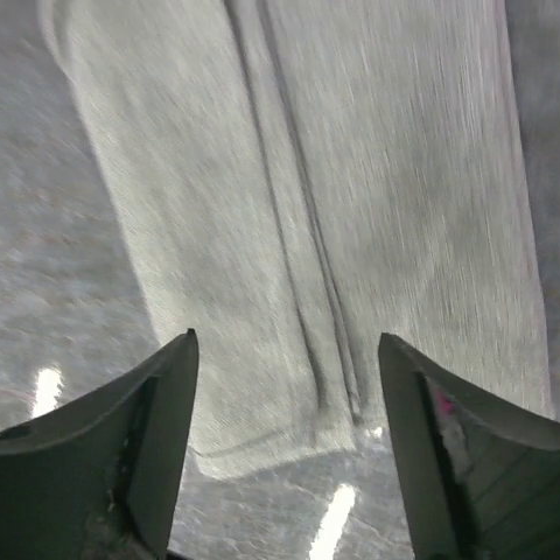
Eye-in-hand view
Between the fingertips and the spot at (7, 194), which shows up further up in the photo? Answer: the spot at (7, 194)
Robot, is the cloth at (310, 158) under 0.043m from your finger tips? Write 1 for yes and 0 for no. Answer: 0
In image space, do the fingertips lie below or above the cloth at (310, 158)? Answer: below
